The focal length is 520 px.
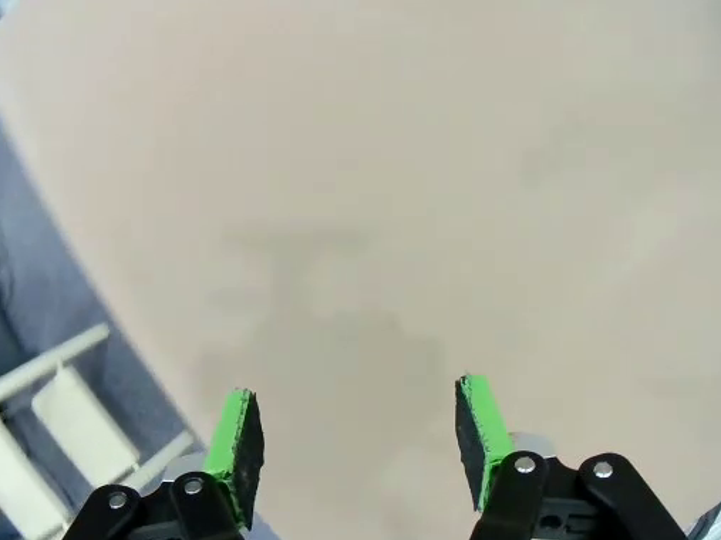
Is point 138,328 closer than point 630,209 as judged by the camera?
No

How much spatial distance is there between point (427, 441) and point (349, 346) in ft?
0.251

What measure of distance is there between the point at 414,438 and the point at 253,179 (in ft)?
0.596

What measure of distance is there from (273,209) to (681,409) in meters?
0.285

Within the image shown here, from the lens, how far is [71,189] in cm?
30.5

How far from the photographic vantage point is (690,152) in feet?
0.843

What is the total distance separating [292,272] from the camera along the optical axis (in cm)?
29.5

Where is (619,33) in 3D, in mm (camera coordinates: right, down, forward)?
(152, -137, 252)

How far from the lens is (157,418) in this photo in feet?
4.421

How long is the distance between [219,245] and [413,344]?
0.128 m

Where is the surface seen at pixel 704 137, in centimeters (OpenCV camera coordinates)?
(20.7, -7.9, 25.4)

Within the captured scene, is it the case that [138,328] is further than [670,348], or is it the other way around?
[138,328]

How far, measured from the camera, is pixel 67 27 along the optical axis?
28.8 cm

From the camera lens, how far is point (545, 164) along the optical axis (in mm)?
270

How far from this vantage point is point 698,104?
0.252 m

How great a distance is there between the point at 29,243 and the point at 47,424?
0.548m

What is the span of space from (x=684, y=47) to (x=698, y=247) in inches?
4.77

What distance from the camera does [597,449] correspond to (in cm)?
28.8

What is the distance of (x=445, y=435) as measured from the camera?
29.9cm

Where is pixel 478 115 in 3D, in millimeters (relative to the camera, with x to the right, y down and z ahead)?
(65, -84, 270)
